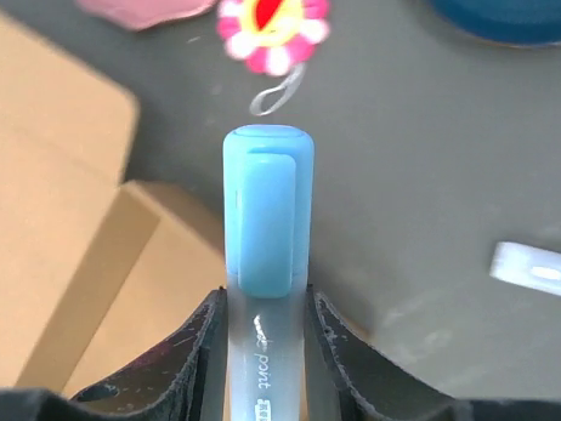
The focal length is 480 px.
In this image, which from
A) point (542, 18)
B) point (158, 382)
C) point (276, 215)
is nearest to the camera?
point (158, 382)

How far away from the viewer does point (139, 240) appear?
35.8 centimetres

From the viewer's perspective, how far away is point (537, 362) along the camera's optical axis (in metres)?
0.281

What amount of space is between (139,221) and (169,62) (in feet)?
0.401

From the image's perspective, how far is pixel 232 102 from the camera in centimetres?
34.6

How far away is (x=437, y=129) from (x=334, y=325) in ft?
0.724

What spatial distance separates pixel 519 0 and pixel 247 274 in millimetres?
235

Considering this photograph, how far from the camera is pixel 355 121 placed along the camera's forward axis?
316mm

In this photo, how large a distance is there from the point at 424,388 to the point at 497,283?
0.239 metres

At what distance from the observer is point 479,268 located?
292mm

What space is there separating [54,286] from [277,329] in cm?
23.7

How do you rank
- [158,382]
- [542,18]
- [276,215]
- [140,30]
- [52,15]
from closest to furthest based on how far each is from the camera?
[158,382]
[276,215]
[542,18]
[140,30]
[52,15]

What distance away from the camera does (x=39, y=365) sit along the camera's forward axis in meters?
0.350

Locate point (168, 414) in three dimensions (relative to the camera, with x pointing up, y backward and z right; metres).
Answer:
(-0.027, -0.061, -0.015)

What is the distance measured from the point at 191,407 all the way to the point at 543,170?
271 mm

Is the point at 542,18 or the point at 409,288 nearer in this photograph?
the point at 542,18

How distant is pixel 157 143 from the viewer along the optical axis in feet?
1.205

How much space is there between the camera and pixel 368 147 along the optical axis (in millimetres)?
314

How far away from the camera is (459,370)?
296mm

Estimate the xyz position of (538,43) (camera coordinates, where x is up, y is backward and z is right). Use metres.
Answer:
(0.089, -0.255, 0.137)

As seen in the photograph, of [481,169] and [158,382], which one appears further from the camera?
[481,169]

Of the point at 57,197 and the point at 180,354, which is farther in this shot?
the point at 57,197

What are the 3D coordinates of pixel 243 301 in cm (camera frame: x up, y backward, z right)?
(-2.6, -13.4, -1.1)
